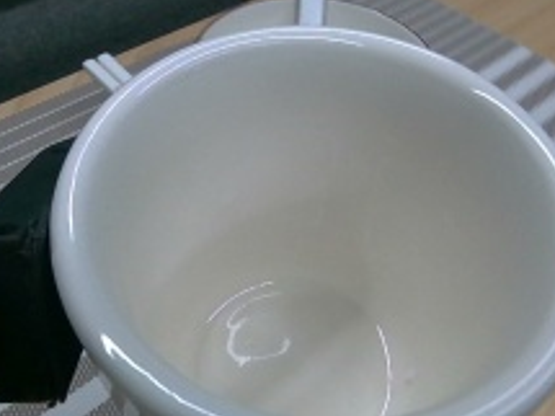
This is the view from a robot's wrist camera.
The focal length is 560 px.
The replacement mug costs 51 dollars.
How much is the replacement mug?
The replacement mug costs 51 dollars.

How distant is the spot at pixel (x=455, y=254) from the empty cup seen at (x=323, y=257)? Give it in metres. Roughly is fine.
0.03

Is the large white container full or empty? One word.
Empty

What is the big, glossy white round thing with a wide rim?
It looks like a white cup or mug seen from above.

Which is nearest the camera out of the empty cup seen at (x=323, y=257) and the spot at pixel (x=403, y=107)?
spot at pixel (x=403, y=107)

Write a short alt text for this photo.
A view down into a glossy white cup on a striped mat.

